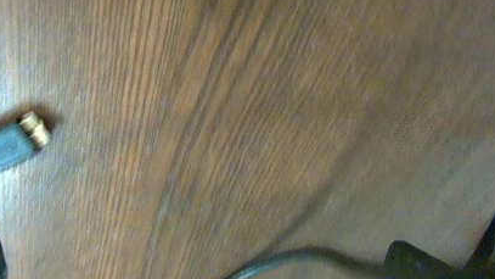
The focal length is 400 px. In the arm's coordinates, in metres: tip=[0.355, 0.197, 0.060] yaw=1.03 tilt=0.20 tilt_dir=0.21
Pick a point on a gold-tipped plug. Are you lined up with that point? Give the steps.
Gold-tipped plug: at (32, 123)
Where the gripper would land: (175, 104)
Error right in the picture: about -0.054 m
Error up in the picture: about -0.005 m
Picture right, in the arm's axes = (cos(yaw), sin(yaw)) = (cos(1.03), sin(1.03)) = (0.515, 0.857)
Picture up, in the arm's axes = (-sin(yaw), cos(yaw)) = (-0.857, 0.515)
Move = error right * picture right + error up * picture up = -0.054 * (0.515, 0.857) + (-0.005) * (-0.857, 0.515) = (-0.024, -0.049) m
Target = tip + move = (0.355, 0.197) + (-0.024, -0.049) = (0.331, 0.148) m
Distance to move = sqrt((-0.024)^2 + (-0.049)^2) = 0.055 m
Lined up (within 0.02 m)? 0.055 >= 0.02, so no
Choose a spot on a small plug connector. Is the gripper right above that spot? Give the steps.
Small plug connector: at (4, 148)
Where the gripper would land: (175, 104)
Error right in the picture: about -0.065 m
Error up in the picture: about -0.012 m
Picture right, in the arm's axes = (cos(yaw), sin(yaw)) = (cos(1.03), sin(1.03)) = (0.515, 0.857)
Picture up, in the arm's axes = (-sin(yaw), cos(yaw)) = (-0.857, 0.515)
Move = error right * picture right + error up * picture up = -0.065 * (0.515, 0.857) + (-0.012) * (-0.857, 0.515) = (-0.023, -0.062) m
Target = tip + move = (0.355, 0.197) + (-0.023, -0.062) = (0.332, 0.135) m
Distance to move = sqrt((-0.023)^2 + (-0.062)^2) = 0.066 m
Lined up (within 0.02 m)? 0.066 >= 0.02, so no
